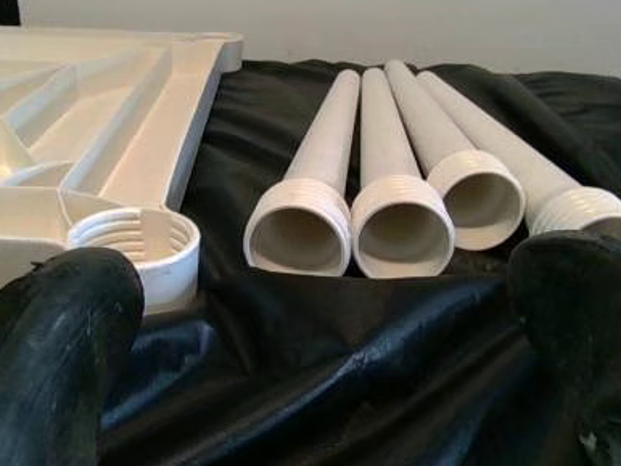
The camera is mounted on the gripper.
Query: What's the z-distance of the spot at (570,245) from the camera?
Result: about 8.9 centimeters
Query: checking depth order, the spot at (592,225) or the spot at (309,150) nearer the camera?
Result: the spot at (592,225)
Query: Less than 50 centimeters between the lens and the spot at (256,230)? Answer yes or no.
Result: yes
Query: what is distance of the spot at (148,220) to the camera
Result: about 28.5 centimeters
